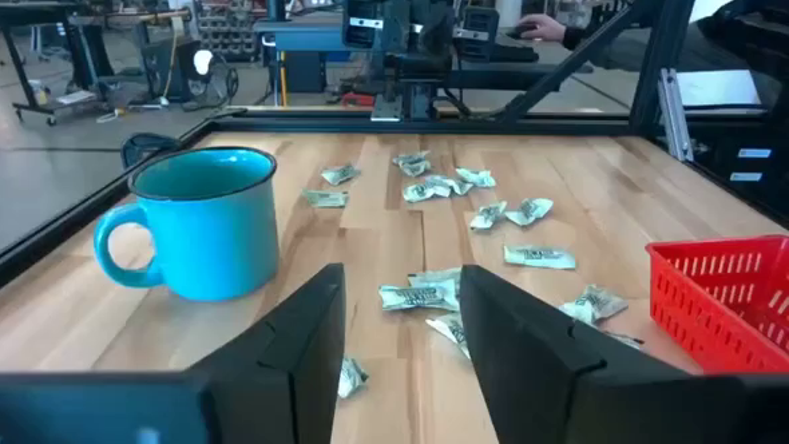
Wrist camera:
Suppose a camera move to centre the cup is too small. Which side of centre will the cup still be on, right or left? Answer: left
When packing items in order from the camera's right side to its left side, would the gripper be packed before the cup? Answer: yes
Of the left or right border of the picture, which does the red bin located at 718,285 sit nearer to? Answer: right
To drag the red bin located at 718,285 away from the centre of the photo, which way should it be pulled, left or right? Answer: right
